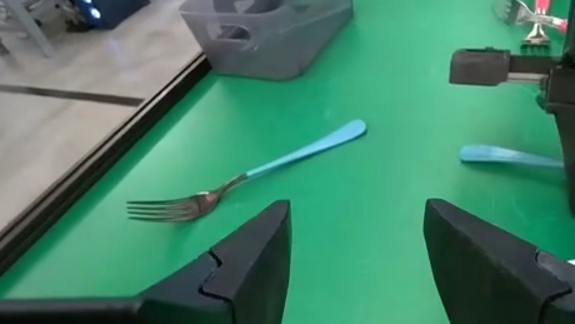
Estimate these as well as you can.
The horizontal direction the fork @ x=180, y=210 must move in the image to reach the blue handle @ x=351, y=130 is right.
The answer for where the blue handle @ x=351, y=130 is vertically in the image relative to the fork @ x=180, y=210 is up.
